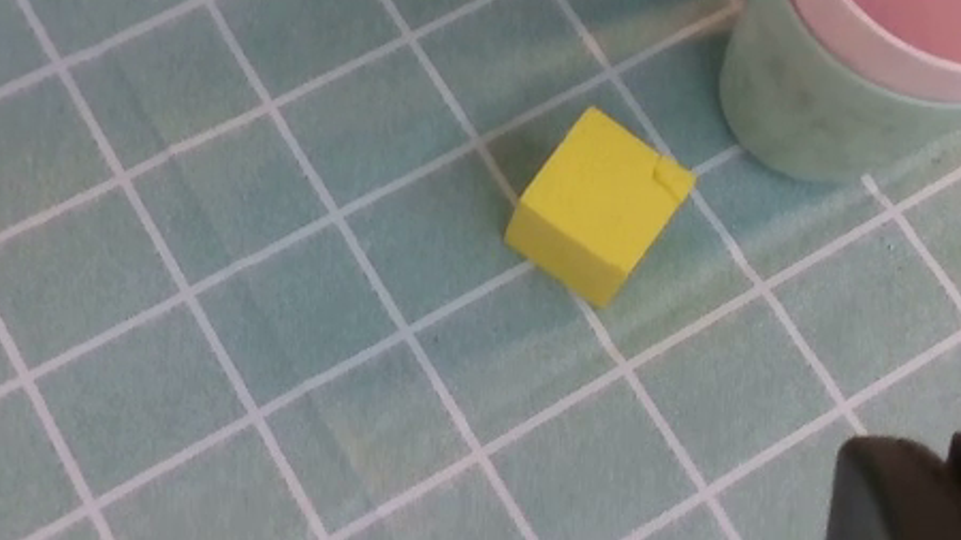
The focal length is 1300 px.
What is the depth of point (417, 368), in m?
0.36
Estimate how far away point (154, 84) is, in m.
0.38
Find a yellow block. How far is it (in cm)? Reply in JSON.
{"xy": [601, 205], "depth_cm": 34.0}
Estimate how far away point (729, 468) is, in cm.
35.6
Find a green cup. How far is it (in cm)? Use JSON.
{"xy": [827, 107], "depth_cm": 32.5}
